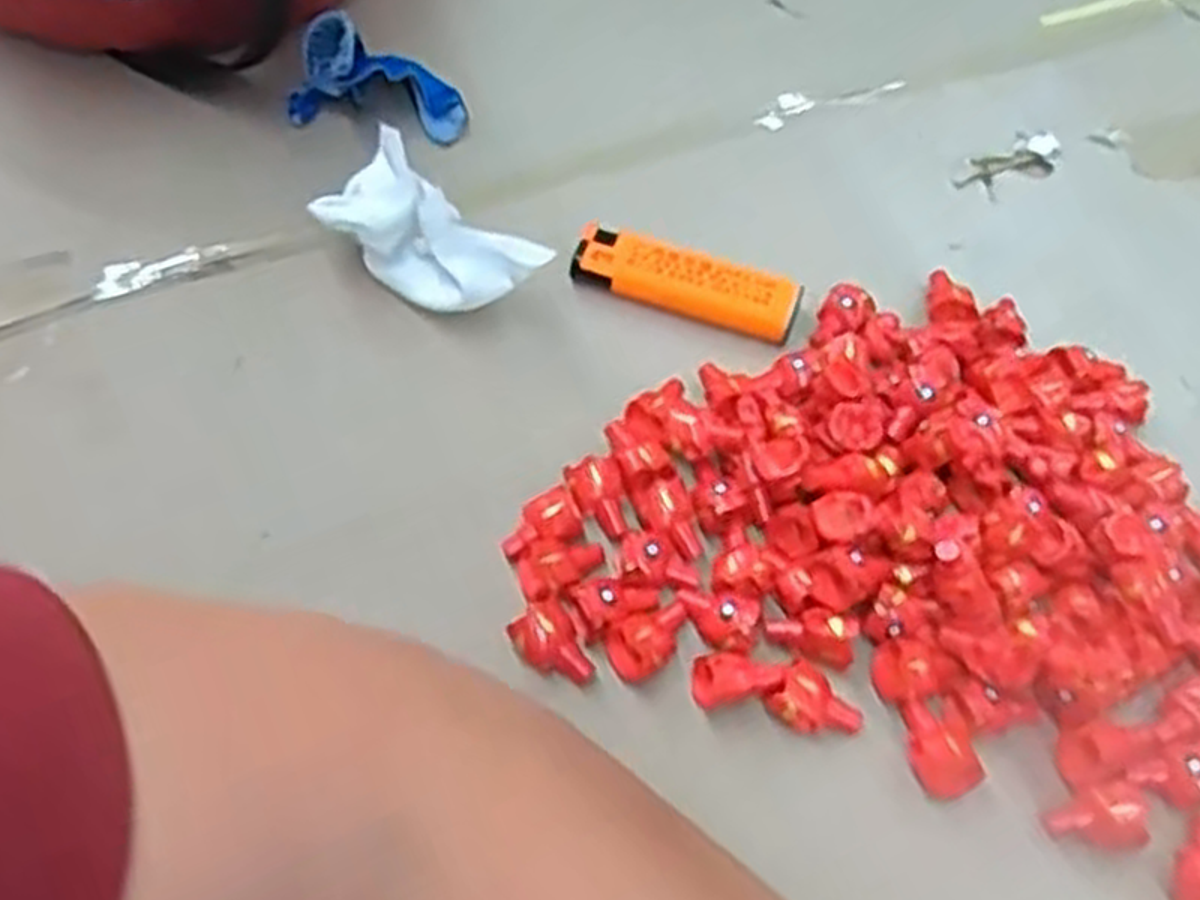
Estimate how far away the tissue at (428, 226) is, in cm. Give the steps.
Edges: (379, 127), (552, 261)
Physical size ≈ 7.5 cm
Size in the image = sqrt((552 - 379)^2 + (261 - 127)^2) = 219 px
Focal length ≈ 1170 px
Distance from the camera = focal length * physical size / size in the image = 1170 * 7.5 / 219 = 40.1 cm
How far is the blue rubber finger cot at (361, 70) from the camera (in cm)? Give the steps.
Edges: (287, 99), (469, 124)
Physical size ≈ 7.3 cm
Size in the image = sqrt((469 - 287)^2 + (124 - 99)^2) = 184 px
Distance from the camera = focal length * physical size / size in the image = 1170 * 7.3 / 184 = 46.4 cm
